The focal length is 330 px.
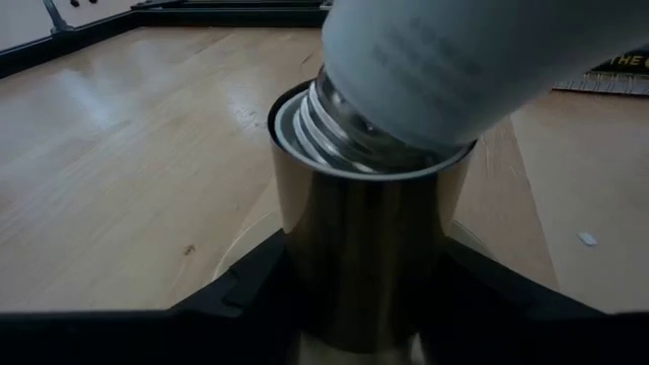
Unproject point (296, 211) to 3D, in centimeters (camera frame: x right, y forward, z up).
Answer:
(-0.6, 6.8, -0.5)

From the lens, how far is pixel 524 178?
16.9 cm

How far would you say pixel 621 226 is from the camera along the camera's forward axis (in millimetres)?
141

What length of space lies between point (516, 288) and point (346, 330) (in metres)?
0.043

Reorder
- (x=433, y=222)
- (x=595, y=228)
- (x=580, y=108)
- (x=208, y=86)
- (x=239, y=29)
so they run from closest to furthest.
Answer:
1. (x=433, y=222)
2. (x=595, y=228)
3. (x=580, y=108)
4. (x=208, y=86)
5. (x=239, y=29)

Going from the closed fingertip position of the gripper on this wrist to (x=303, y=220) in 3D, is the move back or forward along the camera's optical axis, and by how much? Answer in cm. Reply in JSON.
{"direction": "back", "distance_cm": 4.2}

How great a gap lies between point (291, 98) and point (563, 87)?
0.842 feet

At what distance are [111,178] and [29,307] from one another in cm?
8.3

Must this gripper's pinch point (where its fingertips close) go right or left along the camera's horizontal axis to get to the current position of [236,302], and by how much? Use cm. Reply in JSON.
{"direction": "left", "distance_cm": 2.7}

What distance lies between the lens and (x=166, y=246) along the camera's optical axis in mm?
150

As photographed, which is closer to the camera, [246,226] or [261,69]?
[246,226]

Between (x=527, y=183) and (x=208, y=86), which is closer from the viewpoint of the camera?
(x=527, y=183)

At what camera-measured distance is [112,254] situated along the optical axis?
0.148 m

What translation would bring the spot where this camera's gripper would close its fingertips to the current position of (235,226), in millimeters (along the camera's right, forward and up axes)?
(-53, 46, -1)

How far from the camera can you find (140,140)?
22.3 cm

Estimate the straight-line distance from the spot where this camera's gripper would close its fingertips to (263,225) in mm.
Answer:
60

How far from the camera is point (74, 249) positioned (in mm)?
152

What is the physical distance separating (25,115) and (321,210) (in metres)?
0.324

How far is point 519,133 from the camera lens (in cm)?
20.2

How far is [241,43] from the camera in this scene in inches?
15.03

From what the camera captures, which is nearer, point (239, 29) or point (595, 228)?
point (595, 228)

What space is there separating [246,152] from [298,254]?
13.9cm

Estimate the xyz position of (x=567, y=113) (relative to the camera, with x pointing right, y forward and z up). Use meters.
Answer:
(0.160, 0.217, 0.048)

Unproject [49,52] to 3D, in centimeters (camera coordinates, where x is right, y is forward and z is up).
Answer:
(-32.2, 37.6, 15.4)

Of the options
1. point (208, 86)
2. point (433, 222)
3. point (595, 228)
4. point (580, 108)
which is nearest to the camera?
point (433, 222)

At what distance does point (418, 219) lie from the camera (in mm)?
62

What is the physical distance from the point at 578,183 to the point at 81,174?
277mm
